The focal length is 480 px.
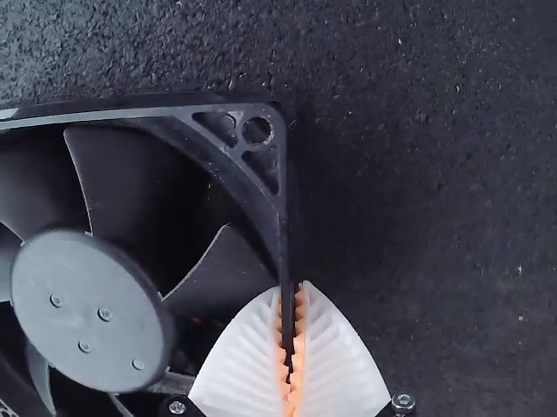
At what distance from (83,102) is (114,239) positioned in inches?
1.40

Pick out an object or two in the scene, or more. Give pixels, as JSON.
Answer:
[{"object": "black square plastic cooling fan", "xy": [131, 260]}]

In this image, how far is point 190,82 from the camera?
108 mm

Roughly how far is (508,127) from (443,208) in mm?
27

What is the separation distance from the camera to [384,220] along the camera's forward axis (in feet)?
0.381

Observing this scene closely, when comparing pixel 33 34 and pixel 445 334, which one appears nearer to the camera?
pixel 33 34

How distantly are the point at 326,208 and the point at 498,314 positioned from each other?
60 mm

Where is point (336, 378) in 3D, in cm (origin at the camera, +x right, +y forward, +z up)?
(1.3, 11.1, -3.9)

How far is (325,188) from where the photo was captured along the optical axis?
11.4cm

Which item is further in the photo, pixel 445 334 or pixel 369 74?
pixel 445 334

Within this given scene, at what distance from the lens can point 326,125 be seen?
10.9 cm

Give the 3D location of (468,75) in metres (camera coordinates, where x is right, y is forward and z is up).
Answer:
(0.043, 0.101, 0.034)

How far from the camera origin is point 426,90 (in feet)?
0.341

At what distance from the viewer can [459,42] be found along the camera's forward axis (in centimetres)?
9.9

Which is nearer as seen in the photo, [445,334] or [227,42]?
[227,42]

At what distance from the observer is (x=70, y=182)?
4.52 inches

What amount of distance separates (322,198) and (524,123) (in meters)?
0.056

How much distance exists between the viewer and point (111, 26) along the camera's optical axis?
0.103 metres
